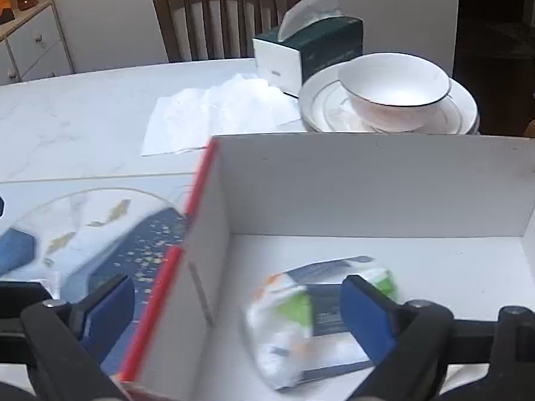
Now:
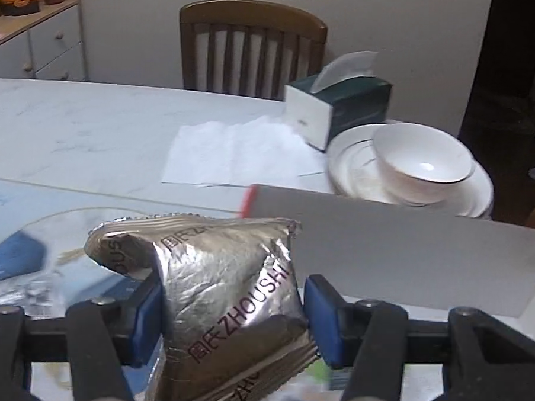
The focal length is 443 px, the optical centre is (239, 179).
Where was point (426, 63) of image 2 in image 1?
out of view
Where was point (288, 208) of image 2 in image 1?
[250, 155]
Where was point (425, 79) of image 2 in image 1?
[408, 15]
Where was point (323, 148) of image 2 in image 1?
[298, 94]
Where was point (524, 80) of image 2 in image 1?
[515, 5]
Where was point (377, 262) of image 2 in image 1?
[357, 197]
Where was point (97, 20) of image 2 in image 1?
[73, 16]
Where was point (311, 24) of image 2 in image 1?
out of view
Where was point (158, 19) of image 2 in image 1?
[132, 3]
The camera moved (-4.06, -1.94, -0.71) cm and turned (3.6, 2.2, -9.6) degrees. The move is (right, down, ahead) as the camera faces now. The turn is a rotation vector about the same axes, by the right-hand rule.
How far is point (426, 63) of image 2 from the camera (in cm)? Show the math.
Same point in image 1: out of view, so can't triangulate
Depth by eye ~ 124.4 cm
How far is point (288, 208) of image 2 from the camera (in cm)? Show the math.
Same point in image 1: (250, 155)
Lens distortion: small
Without the rotation = (250, 155) rotated by (-3.6, -2.2, 9.6) degrees = (235, 183)
Shift in x = 235 - 288 = -53 px
Pixels from centre = 235 - 239 = -4 px
Depth = (focal length * move right - pixels from centre * move ahead) / shift = (443 * (-4.06) - (-4) * (-0.71)) / (-53) = (-1798.58 - 2.84) / (-53) = -1801.42 / (-53) = 34.0 cm
